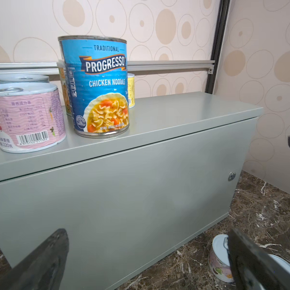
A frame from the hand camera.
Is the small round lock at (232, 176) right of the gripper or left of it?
right
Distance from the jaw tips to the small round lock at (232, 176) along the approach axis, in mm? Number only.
301
